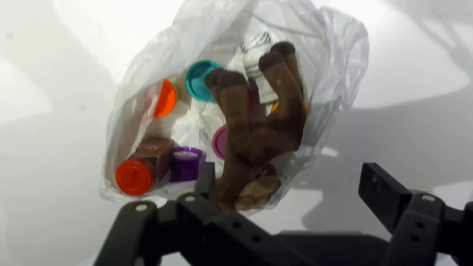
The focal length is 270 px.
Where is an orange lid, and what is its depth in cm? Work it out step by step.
Pixel: (166, 99)
Edge pixels: (162, 117), (172, 84)
Size in the image = √((172 - 162)² + (117 - 84)²) = 34 px
True size ≈ 4.4 cm
Distance from the camera = focal length × true size / size in the image = 270 × 4.4 / 34 = 34.9 cm
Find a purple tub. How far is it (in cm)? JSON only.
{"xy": [186, 166], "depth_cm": 38.5}
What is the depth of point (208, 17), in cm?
30.3
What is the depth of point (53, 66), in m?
0.39
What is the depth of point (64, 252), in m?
0.48
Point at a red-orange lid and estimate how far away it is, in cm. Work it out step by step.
Pixel: (133, 177)
Edge pixels: (115, 176), (154, 176)
Size in the image = 154 - 115 = 39 px
True size ≈ 4.5 cm
Distance from the camera = focal length × true size / size in the image = 270 × 4.5 / 39 = 31.2 cm
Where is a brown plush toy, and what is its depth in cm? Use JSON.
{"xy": [258, 144], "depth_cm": 27.0}
